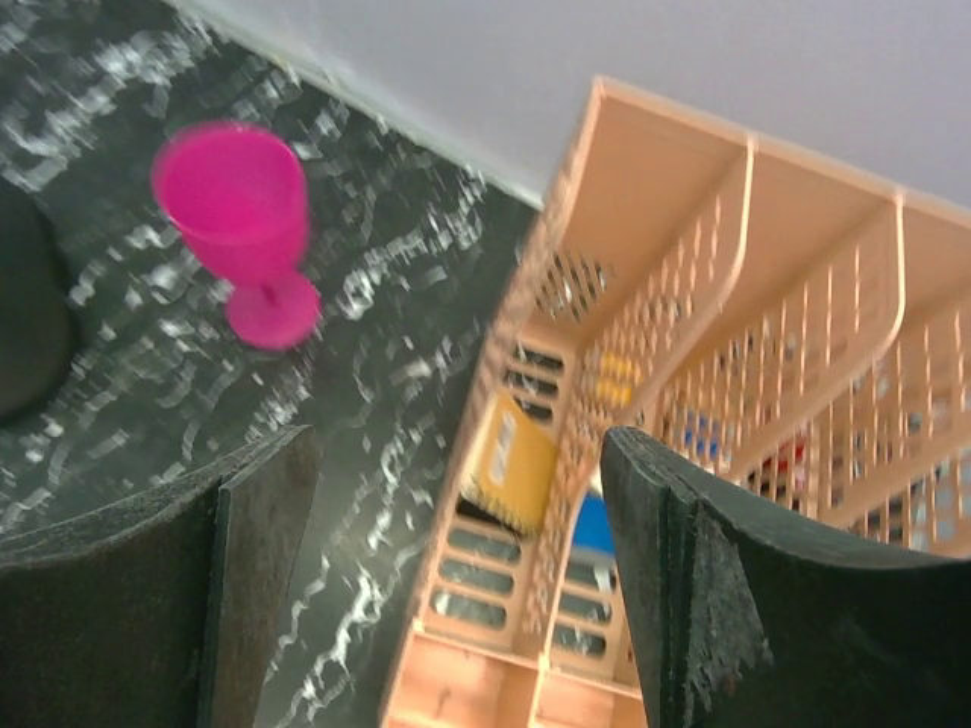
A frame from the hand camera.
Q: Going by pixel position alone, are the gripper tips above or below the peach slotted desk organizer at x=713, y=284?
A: below
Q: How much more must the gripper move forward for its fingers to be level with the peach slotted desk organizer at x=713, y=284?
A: 0.127 metres
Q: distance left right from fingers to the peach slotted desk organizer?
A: right 0.118 metres
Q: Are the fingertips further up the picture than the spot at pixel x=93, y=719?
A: yes
